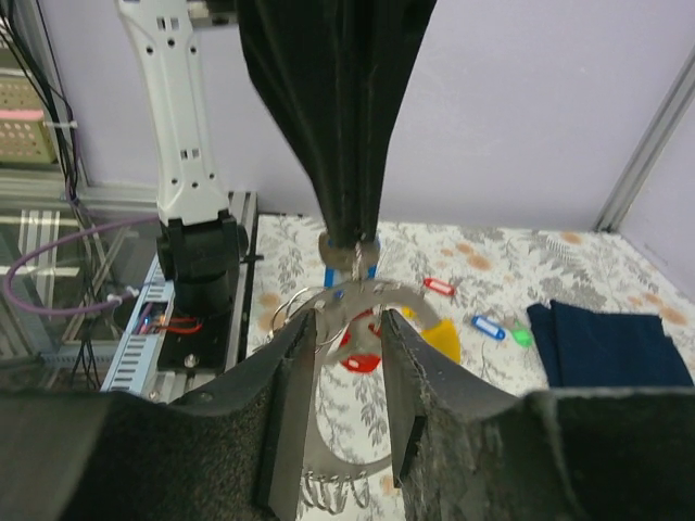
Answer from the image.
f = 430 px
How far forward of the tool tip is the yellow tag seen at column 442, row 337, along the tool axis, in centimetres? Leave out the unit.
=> 1.3
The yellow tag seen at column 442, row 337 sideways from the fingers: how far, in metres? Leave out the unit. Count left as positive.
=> -0.040
